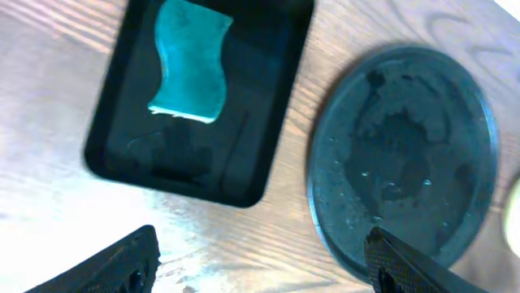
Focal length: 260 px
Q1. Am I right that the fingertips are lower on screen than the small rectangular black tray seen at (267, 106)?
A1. yes

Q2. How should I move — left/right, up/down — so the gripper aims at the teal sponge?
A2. 7.7 centimetres to the left and 3.1 centimetres up

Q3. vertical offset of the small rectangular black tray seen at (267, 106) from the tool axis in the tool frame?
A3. 2.8 centimetres down

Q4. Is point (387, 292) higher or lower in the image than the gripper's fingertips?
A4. lower

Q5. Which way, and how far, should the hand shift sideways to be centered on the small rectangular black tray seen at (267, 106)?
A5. 0.7 centimetres to the right

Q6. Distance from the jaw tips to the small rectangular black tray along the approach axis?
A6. 25.2 centimetres

